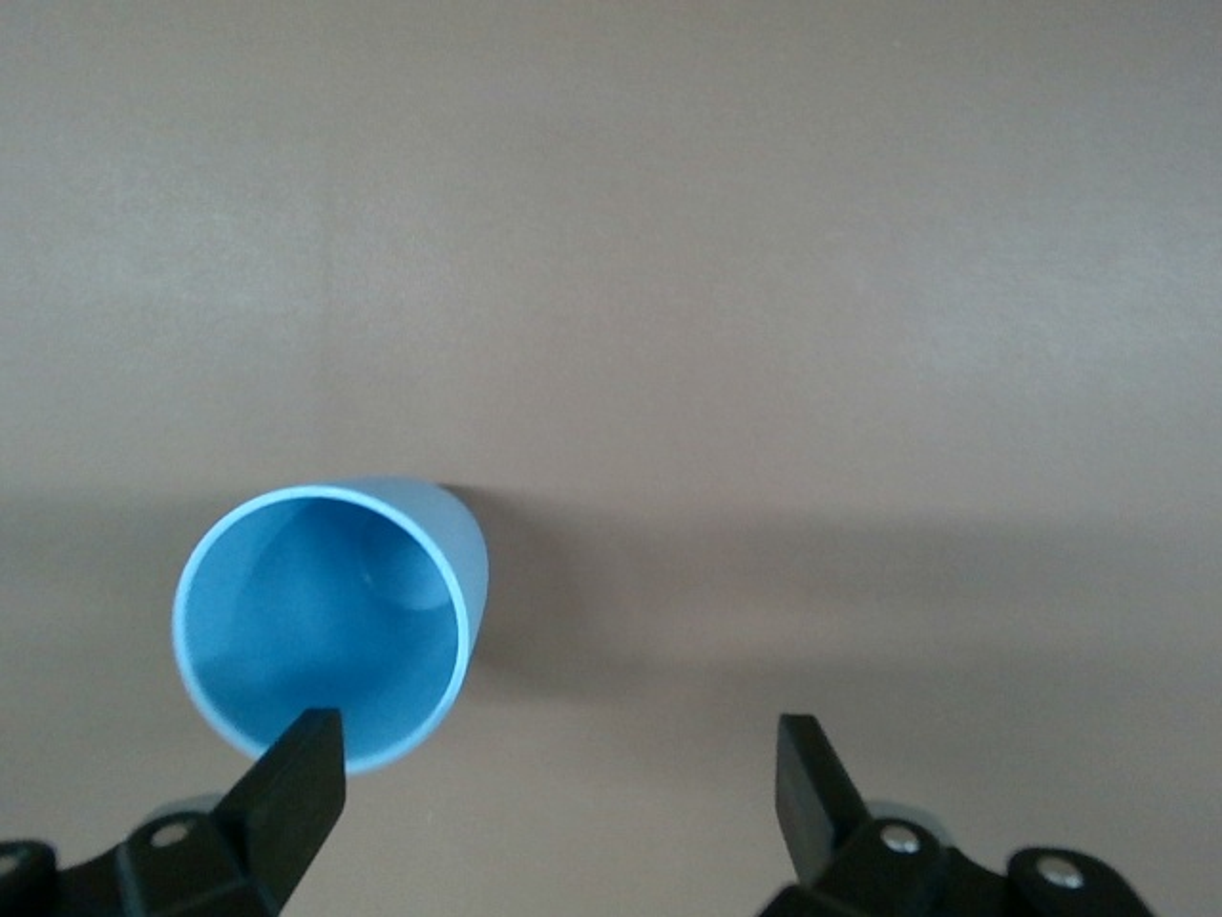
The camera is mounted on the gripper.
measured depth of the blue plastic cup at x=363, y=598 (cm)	29
